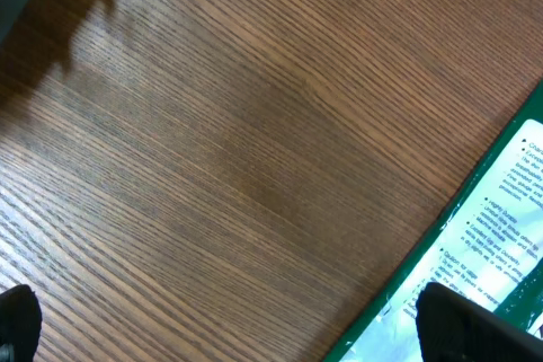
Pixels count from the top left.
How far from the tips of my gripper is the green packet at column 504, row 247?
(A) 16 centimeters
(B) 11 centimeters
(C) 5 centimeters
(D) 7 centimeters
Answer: A
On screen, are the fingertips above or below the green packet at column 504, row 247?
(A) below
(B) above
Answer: A
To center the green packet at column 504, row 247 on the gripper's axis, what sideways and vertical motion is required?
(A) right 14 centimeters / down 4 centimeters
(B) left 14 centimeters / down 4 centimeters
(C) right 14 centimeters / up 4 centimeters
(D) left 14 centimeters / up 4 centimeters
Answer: A
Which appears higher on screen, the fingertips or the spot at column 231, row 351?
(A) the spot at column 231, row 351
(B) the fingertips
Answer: B
